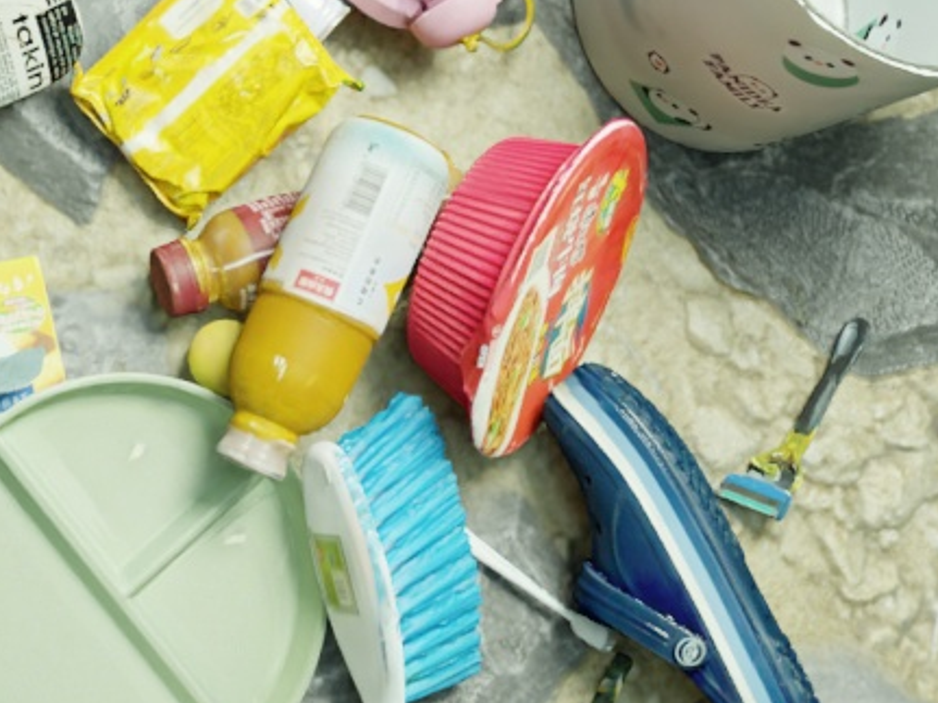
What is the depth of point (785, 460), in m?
1.15
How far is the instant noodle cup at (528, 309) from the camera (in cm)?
106.4
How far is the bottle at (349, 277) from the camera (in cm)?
101.9
